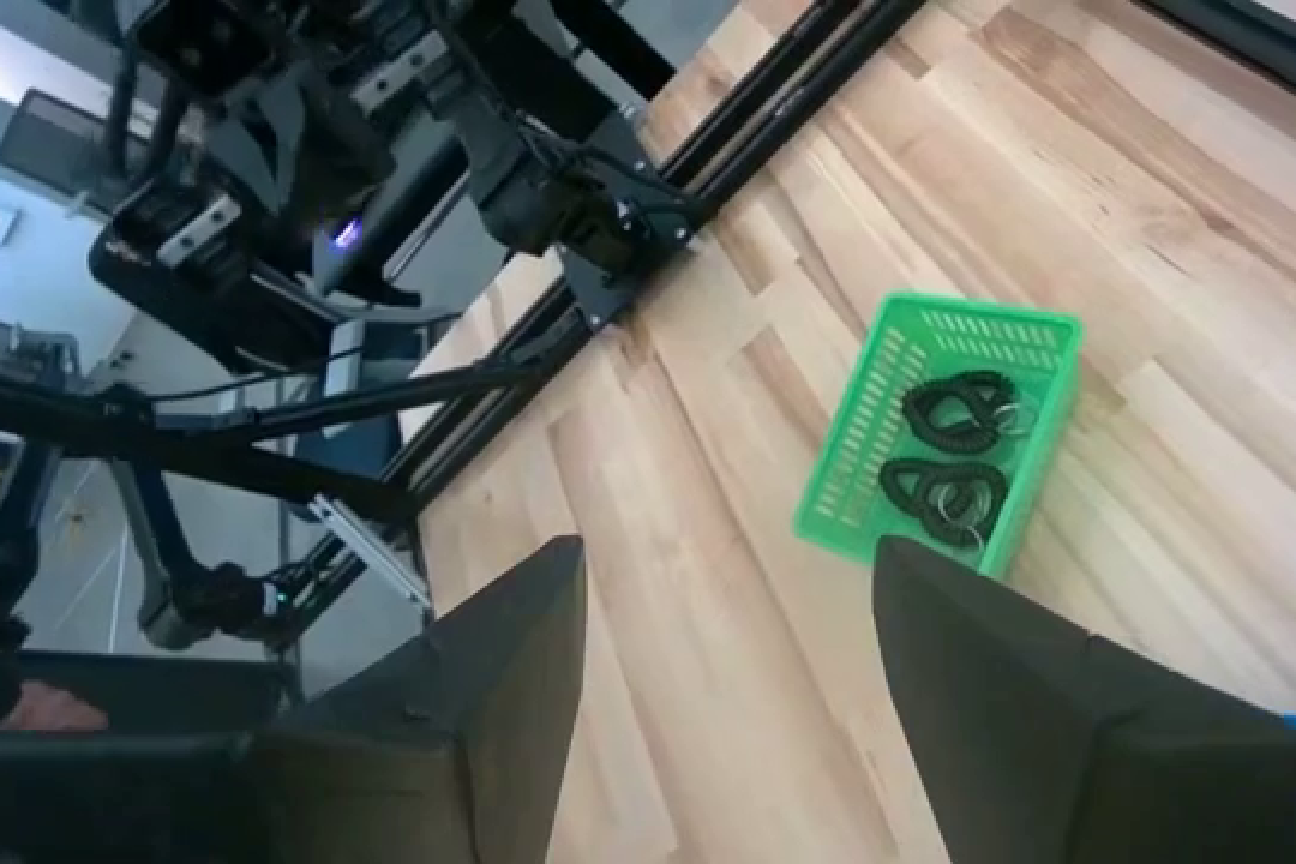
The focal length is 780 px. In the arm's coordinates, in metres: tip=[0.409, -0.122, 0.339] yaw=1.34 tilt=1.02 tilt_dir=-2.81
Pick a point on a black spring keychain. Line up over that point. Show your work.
Black spring keychain: pixel (982, 387)
Where the gripper would land: (1196, 734)
Error right in the image ≈ -0.056 m
Error up in the image ≈ 0.190 m
Image right, in the arm's axes = (cos(yaw), sin(yaw)) = (cos(1.34), sin(1.34)) = (0.229, 0.973)
Image up, in the arm's axes = (-sin(yaw), cos(yaw)) = (-0.973, 0.229)
Move = error right × image right + error up × image up = -0.056 × (0.229, 0.973) + 0.190 × (-0.973, 0.229) = (-0.198, -0.011) m
Target = tip + move = (0.409, -0.122) + (-0.198, -0.011) = (0.211, -0.133) m
Length of the move = √((-0.198)² + (-0.011)²) = 0.198 m
Already lined up (within 0.02 m)? 0.198 ≥ 0.02, so no
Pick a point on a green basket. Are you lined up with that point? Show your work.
Green basket: pixel (939, 337)
Where the gripper would land: (1196, 734)
Error right in the image ≈ -0.070 m
Error up in the image ≈ 0.222 m
Image right, in the arm's axes = (cos(yaw), sin(yaw)) = (cos(1.34), sin(1.34)) = (0.229, 0.973)
Image up, in the arm's axes = (-sin(yaw), cos(yaw)) = (-0.973, 0.229)
Move = error right × image right + error up × image up = -0.070 × (0.229, 0.973) + 0.222 × (-0.973, 0.229) = (-0.232, -0.017) m
Target = tip + move = (0.409, -0.122) + (-0.232, -0.017) = (0.177, -0.139) m
Length of the move = √((-0.232)² + (-0.017)²) = 0.233 m
Lined up (within 0.02 m)? 0.233 ≥ 0.02, so no
